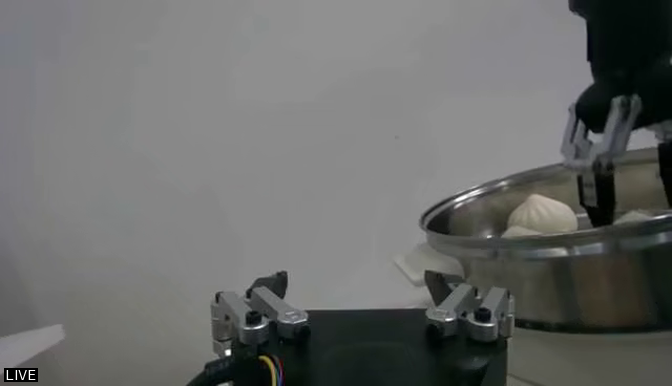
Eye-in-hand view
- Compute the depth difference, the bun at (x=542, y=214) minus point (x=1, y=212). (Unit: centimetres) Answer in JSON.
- {"value_cm": -21.7}
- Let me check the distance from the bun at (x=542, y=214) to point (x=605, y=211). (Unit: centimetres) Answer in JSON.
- {"value_cm": 15.3}
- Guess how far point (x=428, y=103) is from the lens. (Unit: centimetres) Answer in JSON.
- {"value_cm": 64.5}
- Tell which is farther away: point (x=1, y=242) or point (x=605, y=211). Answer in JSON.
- {"value": "point (x=1, y=242)"}
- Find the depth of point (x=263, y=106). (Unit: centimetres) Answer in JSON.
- {"value_cm": 63.0}
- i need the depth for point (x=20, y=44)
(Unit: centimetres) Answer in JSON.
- {"value_cm": 59.4}
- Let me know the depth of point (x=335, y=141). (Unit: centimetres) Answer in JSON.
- {"value_cm": 64.4}
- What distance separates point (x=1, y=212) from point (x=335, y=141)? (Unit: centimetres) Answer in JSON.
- {"value_cm": 62.3}
